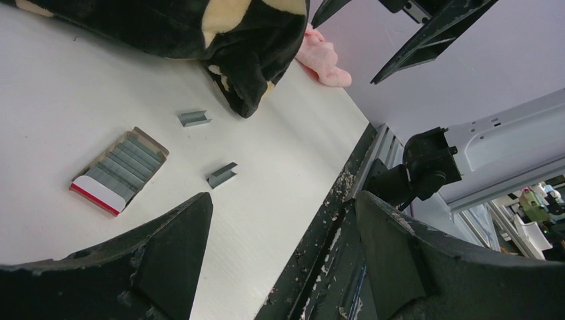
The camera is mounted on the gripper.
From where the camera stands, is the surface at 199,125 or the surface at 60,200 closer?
The closer one is the surface at 60,200.

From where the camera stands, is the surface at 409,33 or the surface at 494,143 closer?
The closer one is the surface at 494,143.

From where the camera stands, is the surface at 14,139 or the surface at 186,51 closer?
The closer one is the surface at 14,139.

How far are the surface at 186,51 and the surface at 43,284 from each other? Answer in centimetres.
The distance is about 29.6cm.

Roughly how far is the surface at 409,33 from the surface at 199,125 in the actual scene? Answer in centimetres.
Just about 57.3cm.

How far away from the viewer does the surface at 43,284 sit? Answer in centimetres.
That's 4.6cm.

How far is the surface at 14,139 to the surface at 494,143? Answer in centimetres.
They're about 52.0cm apart.

